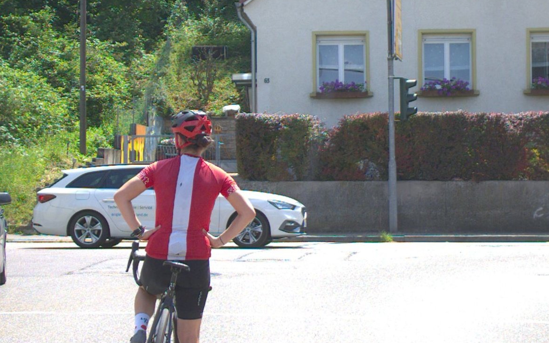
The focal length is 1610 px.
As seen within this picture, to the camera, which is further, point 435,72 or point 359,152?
point 435,72

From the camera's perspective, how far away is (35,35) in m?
57.9

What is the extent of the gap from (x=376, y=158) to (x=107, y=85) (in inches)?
760

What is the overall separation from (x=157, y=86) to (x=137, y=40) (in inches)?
85.0

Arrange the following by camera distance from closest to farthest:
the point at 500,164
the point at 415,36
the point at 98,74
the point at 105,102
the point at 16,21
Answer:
the point at 500,164 < the point at 415,36 < the point at 98,74 < the point at 105,102 < the point at 16,21

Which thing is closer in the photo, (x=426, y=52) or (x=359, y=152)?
(x=359, y=152)

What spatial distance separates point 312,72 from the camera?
1539 inches

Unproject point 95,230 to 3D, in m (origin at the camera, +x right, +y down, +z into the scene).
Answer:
(-2.98, 0.98, 26.72)

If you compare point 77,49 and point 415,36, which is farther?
point 77,49

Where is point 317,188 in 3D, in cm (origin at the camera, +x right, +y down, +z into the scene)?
(90, 35, 3383)

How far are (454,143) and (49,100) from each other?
1272cm

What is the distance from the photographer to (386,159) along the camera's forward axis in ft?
111

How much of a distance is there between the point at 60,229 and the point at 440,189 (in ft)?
32.1

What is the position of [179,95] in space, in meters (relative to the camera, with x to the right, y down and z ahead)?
(-3.24, -2.54, 54.37)

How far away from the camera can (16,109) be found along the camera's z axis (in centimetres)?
3984

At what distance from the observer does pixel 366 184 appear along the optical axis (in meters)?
33.7

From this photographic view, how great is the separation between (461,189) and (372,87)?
19.5 feet

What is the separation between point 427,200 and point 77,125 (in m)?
18.0

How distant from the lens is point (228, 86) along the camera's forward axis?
57.6m

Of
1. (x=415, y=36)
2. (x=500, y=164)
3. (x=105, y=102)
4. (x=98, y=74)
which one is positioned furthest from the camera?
(x=105, y=102)

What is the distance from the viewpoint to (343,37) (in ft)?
129

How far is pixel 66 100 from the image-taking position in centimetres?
4727

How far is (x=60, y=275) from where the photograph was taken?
19.4 metres
